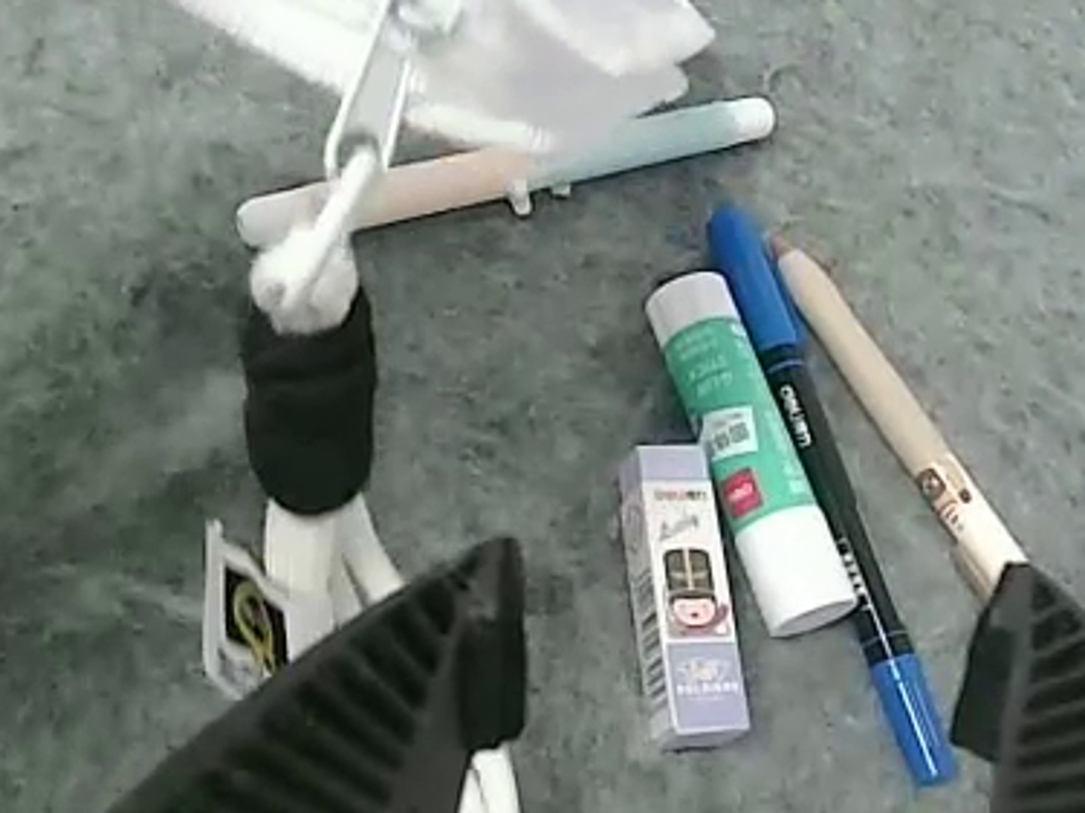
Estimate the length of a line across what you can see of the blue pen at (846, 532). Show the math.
Real span ≈ 14.2 cm
Edge pixels: (724, 206), (941, 782)
Span in the image = √((941 − 724)² + (782 − 206)²) = 616 px
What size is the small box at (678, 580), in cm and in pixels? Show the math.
Real span ≈ 6.1 cm
Edge pixels: (660, 447), (702, 745)
Span in the image = √((702 − 660)² + (745 − 447)²) = 301 px
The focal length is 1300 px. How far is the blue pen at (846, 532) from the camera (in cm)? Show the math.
Distance = focal length × real span ÷ span in the image = 1300 × 14.2 ÷ 616 = 30.0 cm
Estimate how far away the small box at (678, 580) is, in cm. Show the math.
Distance = focal length × real span ÷ span in the image = 1300 × 6.1 ÷ 301 = 26.3 cm
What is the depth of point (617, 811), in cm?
24.7
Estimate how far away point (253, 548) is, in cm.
25.7
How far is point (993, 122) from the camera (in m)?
0.367
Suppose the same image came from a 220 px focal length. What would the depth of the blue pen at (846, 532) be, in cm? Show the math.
Distance = focal length × real span ÷ span in the image = 220 × 14.2 ÷ 616 = 5.1 cm
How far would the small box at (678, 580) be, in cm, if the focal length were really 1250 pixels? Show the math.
Distance = focal length × real span ÷ span in the image = 1250 × 6.1 ÷ 301 = 25.3 cm
